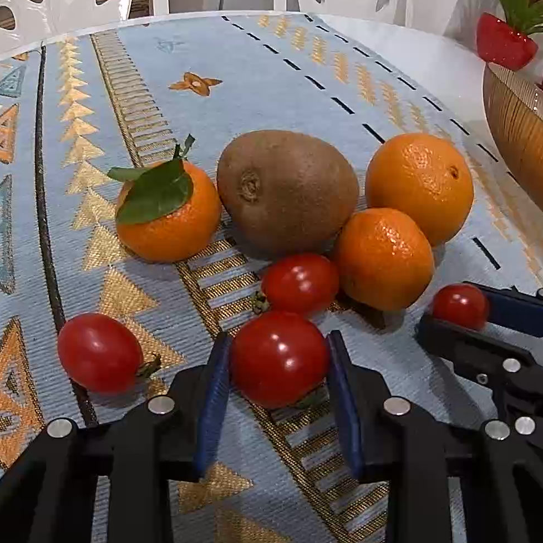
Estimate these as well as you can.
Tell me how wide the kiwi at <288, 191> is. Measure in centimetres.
5.8

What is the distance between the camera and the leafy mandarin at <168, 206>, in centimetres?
12.3

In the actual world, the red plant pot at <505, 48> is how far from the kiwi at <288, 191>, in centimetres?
76.7

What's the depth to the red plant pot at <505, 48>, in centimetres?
51.8

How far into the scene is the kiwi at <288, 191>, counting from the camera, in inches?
4.9

